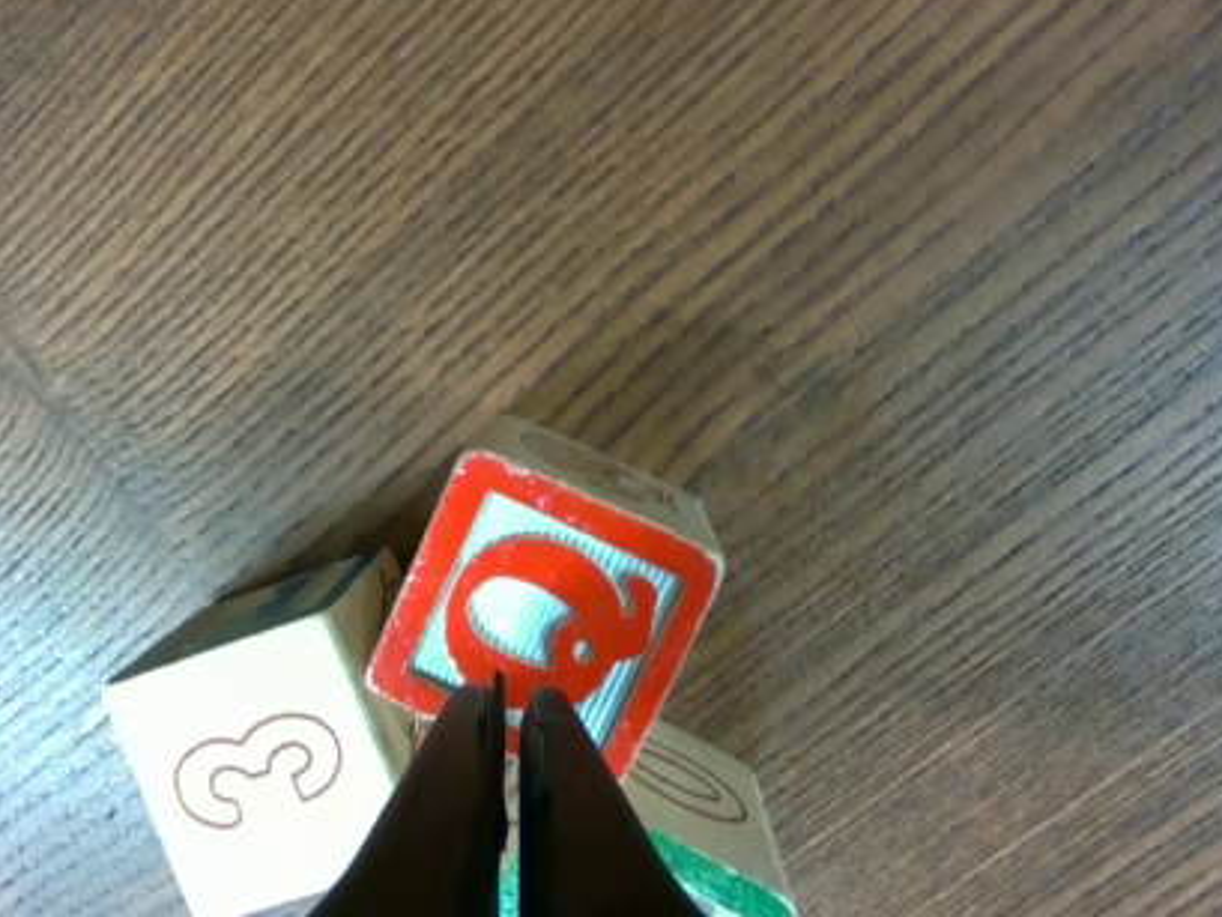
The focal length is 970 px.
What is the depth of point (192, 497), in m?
0.136
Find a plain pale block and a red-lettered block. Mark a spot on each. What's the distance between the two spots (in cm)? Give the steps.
Plain pale block: pixel (264, 742), depth ~ 10.6 cm
Red-lettered block: pixel (563, 577), depth ~ 9.7 cm
Offset in the image plane ~ 3.8 cm
Depth offset = 10.6 - 9.7 = 0.9 cm
Straight-line distance = sqrt(offset in the image plane**2 + depth offset**2) = sqrt(3.8**2 + 0.9**2) = 3.9 cm
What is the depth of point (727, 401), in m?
0.127
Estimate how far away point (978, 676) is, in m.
0.128
